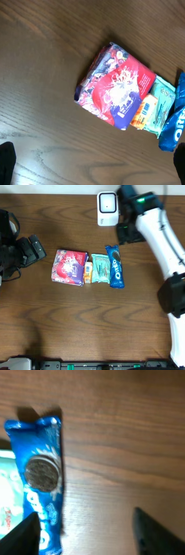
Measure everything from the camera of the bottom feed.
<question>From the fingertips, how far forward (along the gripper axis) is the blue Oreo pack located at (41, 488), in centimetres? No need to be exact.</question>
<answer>about 8 cm</answer>
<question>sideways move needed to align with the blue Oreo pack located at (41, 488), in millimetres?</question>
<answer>left: 44 mm</answer>
